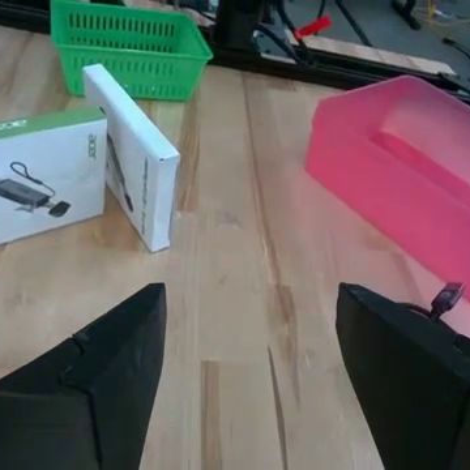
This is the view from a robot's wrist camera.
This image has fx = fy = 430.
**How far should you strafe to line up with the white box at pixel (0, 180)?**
Looks like 13.9 centimetres left.

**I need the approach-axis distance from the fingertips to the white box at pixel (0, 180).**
Looks like 14.4 centimetres.

